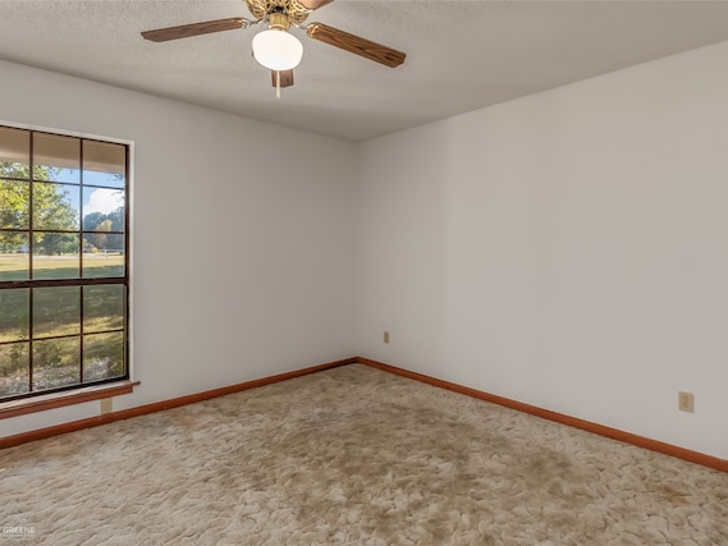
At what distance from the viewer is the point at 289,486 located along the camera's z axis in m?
2.34

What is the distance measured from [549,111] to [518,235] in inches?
37.4

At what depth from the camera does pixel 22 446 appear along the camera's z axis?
8.91 ft

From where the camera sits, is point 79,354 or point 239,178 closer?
point 79,354

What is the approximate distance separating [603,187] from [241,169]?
2909 millimetres

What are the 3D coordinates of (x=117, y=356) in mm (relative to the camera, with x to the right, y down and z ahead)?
(-1912, 643, 3272)

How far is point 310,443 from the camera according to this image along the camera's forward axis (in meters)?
2.86

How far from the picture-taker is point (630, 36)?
2.46m

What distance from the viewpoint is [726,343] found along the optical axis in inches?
101

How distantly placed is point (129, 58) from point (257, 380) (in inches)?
108

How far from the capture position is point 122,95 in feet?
10.3

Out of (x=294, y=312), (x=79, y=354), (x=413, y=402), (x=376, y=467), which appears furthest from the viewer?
(x=294, y=312)

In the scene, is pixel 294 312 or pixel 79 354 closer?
pixel 79 354

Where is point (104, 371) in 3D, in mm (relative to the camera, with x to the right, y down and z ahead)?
(-1974, 748, 3209)

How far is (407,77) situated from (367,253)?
2.14 metres

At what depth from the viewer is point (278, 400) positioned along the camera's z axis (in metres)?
3.63

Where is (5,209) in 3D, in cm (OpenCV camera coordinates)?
(-238, -43, 279)

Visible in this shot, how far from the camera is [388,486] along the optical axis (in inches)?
92.6

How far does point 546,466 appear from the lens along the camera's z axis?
2586 millimetres

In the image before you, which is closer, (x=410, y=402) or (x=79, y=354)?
(x=79, y=354)

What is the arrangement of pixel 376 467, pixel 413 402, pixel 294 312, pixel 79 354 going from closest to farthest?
pixel 376 467 → pixel 79 354 → pixel 413 402 → pixel 294 312

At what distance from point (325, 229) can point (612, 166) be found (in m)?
2.64

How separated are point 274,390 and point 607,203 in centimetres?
305
